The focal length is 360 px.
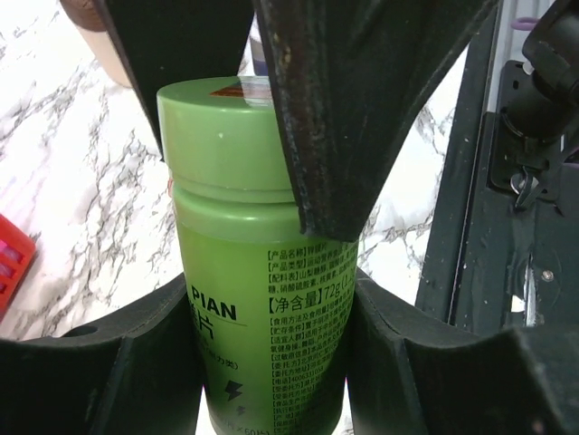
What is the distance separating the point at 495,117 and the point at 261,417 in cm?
44.6

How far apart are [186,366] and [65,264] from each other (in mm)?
309

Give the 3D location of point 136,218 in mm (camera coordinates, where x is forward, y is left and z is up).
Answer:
(367, 162, 3)

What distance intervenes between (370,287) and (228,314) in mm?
45

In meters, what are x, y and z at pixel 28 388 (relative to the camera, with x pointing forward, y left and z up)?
(0.047, 0.036, -0.022)

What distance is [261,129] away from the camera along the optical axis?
0.204 feet

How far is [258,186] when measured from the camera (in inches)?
2.63

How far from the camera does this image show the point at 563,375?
32 millimetres

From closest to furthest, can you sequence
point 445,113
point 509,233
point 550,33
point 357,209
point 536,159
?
1. point 357,209
2. point 550,33
3. point 509,233
4. point 536,159
5. point 445,113

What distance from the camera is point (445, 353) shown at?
44 millimetres

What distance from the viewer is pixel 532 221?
360 millimetres

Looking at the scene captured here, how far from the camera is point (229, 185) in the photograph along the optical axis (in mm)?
67

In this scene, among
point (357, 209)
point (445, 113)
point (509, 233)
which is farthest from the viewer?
point (445, 113)

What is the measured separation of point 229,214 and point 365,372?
5.4 cm

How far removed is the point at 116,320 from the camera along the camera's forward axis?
3.26 inches

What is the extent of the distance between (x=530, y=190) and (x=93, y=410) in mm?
423

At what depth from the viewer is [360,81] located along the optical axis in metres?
0.054

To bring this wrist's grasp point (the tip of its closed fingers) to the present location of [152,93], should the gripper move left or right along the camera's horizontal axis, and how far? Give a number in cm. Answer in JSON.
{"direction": "left", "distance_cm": 2.9}

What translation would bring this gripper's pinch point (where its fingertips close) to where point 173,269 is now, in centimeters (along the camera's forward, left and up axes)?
(19.4, 10.9, -2.8)

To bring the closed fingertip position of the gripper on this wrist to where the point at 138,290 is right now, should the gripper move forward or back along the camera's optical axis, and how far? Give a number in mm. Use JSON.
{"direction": "forward", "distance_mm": 185}

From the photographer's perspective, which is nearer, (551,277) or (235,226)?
(235,226)

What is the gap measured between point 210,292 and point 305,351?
0.094 feet

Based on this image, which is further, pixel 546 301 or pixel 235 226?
pixel 546 301

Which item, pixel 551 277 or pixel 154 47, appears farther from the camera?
pixel 551 277

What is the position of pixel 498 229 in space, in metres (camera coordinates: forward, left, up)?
(0.359, -0.210, -0.008)

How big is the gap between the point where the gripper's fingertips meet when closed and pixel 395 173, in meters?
0.277

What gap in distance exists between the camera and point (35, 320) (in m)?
0.323
